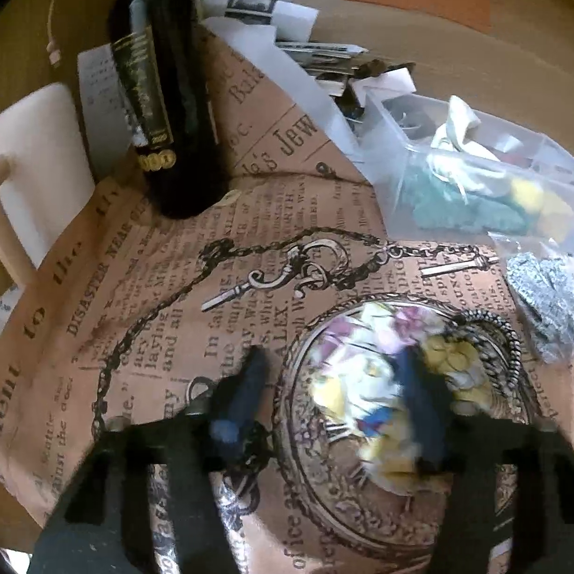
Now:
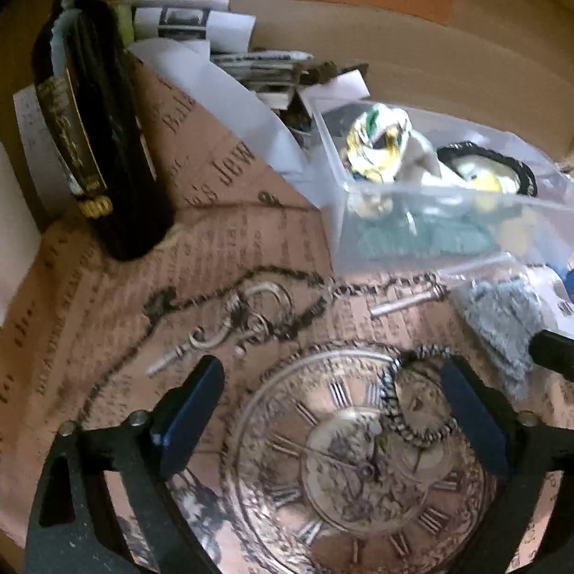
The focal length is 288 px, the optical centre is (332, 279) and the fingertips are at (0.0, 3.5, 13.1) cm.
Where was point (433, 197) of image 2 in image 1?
[480, 172]
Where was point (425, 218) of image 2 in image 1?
[472, 194]
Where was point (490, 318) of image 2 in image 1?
[530, 283]
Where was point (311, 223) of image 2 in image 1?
[364, 196]
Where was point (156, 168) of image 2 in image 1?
[218, 134]
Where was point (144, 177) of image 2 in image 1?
[209, 138]
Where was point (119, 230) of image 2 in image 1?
[178, 184]
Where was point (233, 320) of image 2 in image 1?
[293, 267]
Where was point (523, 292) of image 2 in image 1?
[562, 269]
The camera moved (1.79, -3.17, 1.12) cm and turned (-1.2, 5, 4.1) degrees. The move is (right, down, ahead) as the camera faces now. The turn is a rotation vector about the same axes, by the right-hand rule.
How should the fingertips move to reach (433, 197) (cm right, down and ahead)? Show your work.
Same point in image 1: (480, 172)
Lens distortion: too large to triangulate
Estimated depth ≈ 14.2 cm
Right of the camera ≈ 5.4 cm
Down from the camera ≈ -4.4 cm
Offset = (right, down, depth) - fingertips = (5.4, -4.4, 14.2) - (0.0, 3.5, 13.1) = (5.4, -7.9, 1.1) cm
If I closed now, would that point be between the fingertips? no
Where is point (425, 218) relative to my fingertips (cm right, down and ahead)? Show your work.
Same point in image 1: (472, 194)
Lens distortion: too large to triangulate
Estimated depth ≈ 15.6 cm
Right of the camera ≈ 5.3 cm
Down from the camera ≈ -3.5 cm
Offset = (right, down, depth) - fingertips = (5.3, -3.5, 15.6) - (0.0, 3.5, 13.1) = (5.3, -7.0, 2.5) cm
If I closed now, would that point be between the fingertips? no
